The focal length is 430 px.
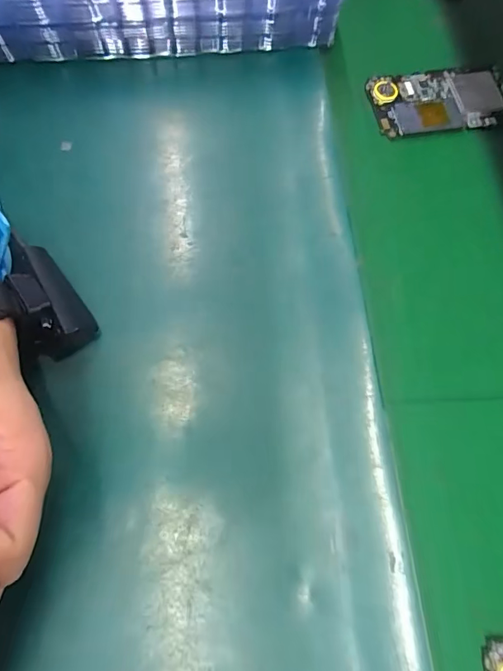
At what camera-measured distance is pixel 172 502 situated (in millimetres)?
281

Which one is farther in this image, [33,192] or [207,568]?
[33,192]

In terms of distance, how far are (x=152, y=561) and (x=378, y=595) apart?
13.1cm

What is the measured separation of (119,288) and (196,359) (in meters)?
0.07

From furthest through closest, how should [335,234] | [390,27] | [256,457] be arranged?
[390,27], [335,234], [256,457]

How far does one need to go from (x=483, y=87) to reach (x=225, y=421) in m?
0.36

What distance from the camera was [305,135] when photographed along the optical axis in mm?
335

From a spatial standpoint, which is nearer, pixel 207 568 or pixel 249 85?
pixel 207 568

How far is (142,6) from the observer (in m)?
0.30

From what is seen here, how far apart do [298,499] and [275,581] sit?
0.05 metres

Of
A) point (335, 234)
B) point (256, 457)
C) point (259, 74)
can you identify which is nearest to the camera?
point (256, 457)

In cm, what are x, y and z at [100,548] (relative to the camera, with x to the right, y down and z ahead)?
(-9.2, 12.5, 26.8)

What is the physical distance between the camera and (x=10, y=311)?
9.41 inches

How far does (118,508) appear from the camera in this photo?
27.5 centimetres

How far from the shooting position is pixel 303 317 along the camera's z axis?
12.03 inches

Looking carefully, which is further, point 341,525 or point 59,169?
point 59,169

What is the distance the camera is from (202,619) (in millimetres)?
268

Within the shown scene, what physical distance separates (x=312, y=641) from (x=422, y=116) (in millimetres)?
385

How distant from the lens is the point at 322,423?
0.30 metres

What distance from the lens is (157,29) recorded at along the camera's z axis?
12.54 inches

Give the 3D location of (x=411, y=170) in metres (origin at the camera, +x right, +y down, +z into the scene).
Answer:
(0.130, -0.137, 0.355)

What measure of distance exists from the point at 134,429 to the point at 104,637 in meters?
0.11

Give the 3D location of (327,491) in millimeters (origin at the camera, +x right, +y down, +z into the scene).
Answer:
(45, 94, 288)
